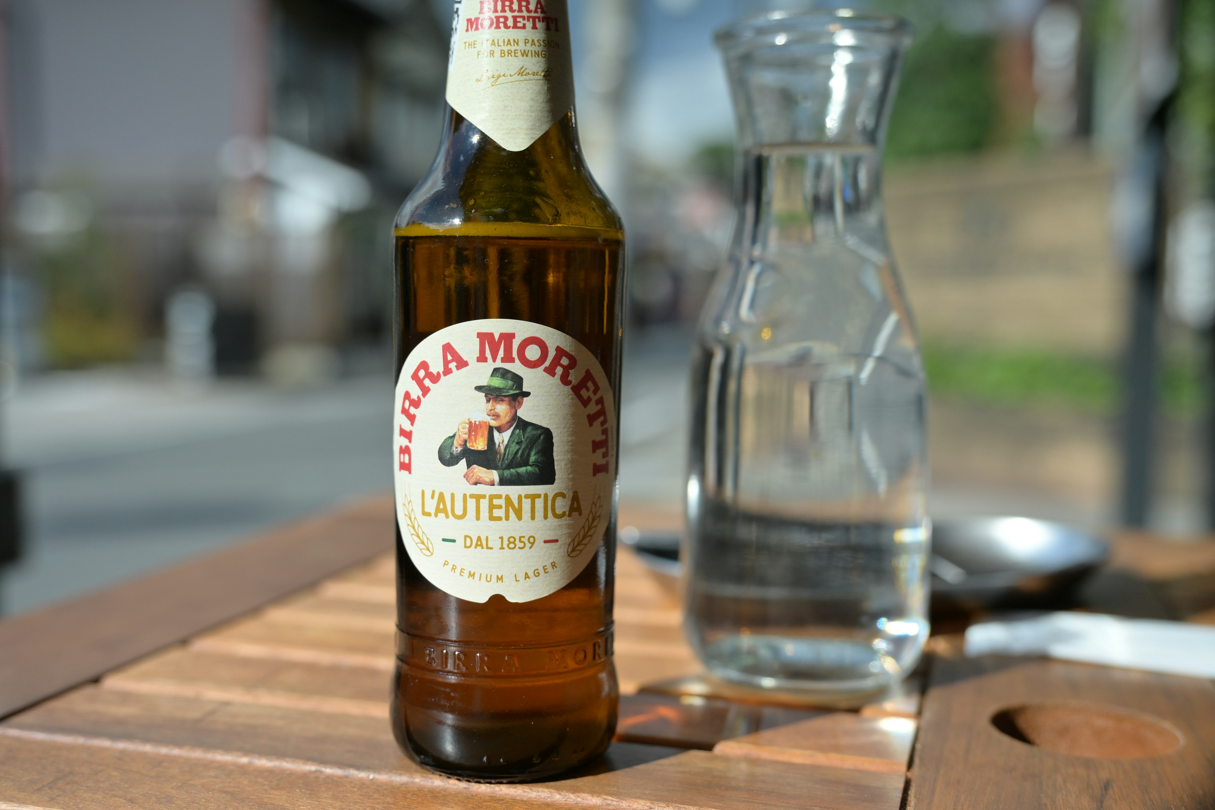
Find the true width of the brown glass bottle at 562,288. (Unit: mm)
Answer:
About 61 millimetres.
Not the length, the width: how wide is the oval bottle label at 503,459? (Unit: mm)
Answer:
Probably around 58 millimetres.
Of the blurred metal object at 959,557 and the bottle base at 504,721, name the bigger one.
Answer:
The blurred metal object, by longest dimension.
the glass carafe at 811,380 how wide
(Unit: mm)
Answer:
70 millimetres
